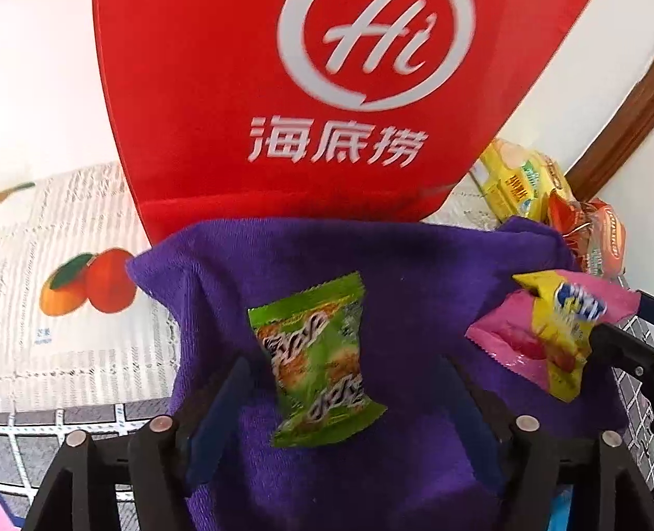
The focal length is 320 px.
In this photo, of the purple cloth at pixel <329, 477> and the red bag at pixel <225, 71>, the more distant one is the purple cloth.
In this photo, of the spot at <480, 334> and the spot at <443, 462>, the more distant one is the spot at <480, 334>.
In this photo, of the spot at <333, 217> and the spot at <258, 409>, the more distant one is the spot at <333, 217>.
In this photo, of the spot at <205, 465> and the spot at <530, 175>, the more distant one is the spot at <530, 175>.
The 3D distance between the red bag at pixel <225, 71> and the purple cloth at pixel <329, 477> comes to 20.0 centimeters.
